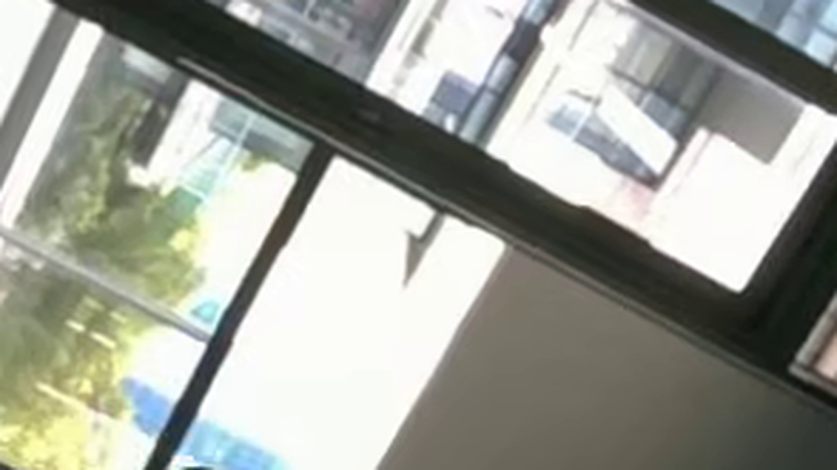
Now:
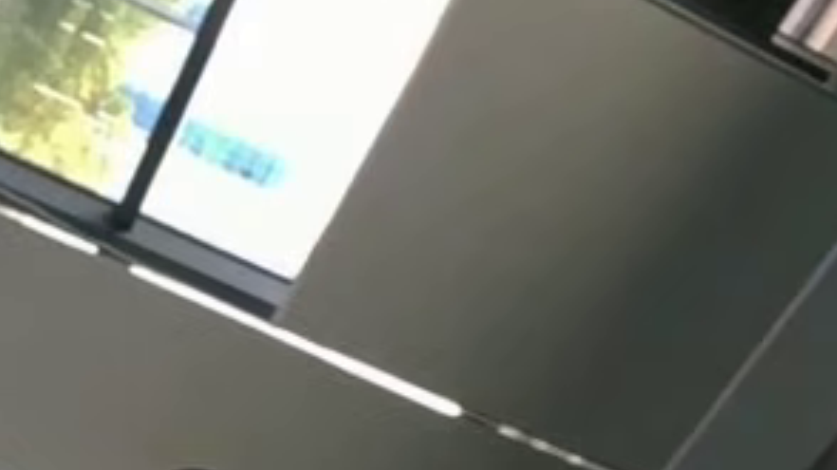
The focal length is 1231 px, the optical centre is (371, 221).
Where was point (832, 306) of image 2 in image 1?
out of view
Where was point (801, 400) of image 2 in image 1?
out of view
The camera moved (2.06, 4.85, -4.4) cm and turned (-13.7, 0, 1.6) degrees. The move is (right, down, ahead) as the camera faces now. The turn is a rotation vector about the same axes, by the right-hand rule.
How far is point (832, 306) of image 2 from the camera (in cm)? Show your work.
Match in image 1: out of view, so can't triangulate
Estimated depth ≈ 276.0 cm
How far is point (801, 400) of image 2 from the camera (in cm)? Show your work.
Match in image 1: out of view, so can't triangulate
Estimated depth ≈ 287.8 cm
